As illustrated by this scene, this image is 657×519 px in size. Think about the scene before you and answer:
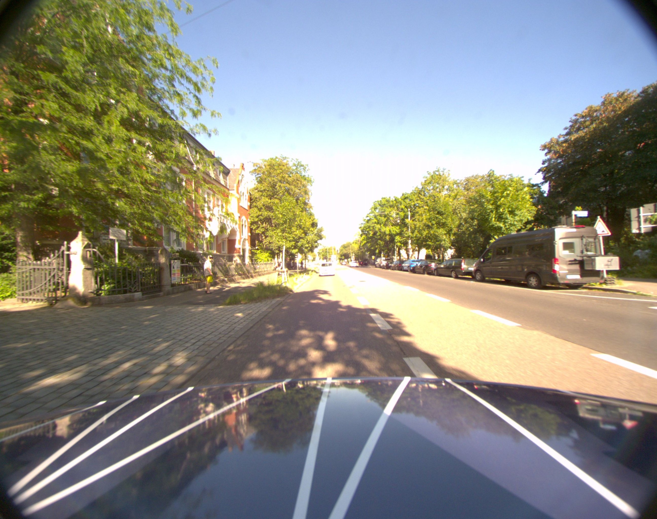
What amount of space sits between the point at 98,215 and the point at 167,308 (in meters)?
5.53

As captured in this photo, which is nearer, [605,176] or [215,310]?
[215,310]

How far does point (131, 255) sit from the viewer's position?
12.1 meters

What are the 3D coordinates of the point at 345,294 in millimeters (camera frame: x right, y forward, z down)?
(722, 10294, 1434)

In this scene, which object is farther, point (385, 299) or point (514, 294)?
point (514, 294)

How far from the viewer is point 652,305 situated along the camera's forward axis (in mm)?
6574

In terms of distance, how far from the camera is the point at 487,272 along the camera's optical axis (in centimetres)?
1341

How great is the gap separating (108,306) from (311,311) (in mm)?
6658

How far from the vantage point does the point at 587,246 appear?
31.4 feet

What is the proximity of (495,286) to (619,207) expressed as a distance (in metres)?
32.8

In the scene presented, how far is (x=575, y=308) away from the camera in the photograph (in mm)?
6537

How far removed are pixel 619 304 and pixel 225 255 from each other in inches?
1198

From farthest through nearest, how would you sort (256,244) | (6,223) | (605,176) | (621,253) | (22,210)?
(256,244) → (605,176) → (621,253) → (6,223) → (22,210)

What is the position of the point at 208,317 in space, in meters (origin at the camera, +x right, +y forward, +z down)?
(-3.52, 6.70, 1.62)

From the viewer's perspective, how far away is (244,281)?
17306 mm

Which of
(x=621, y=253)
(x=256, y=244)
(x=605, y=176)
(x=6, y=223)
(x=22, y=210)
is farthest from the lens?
(x=256, y=244)

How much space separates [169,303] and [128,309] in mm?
1289

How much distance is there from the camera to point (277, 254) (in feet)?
113

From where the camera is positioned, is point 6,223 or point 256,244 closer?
point 6,223

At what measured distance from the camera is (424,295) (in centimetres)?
928

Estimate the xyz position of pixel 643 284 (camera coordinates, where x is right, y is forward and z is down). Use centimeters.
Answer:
(1277, 939, 93)

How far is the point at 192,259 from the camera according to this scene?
17.7 metres

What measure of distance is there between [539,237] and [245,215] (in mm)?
30808
